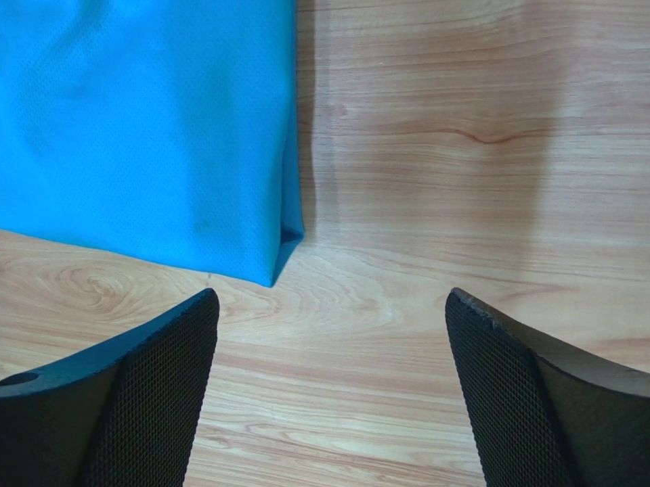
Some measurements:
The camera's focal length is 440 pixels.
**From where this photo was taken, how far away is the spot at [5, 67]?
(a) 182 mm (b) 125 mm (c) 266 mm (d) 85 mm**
a

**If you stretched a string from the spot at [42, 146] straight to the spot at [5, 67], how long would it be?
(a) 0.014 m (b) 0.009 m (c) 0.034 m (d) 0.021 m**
c

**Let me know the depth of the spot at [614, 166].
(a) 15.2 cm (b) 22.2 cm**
a

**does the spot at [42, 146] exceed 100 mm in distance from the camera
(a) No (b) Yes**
b

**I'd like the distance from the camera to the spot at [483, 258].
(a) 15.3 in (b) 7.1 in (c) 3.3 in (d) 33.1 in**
b

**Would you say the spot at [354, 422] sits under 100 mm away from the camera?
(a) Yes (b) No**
b

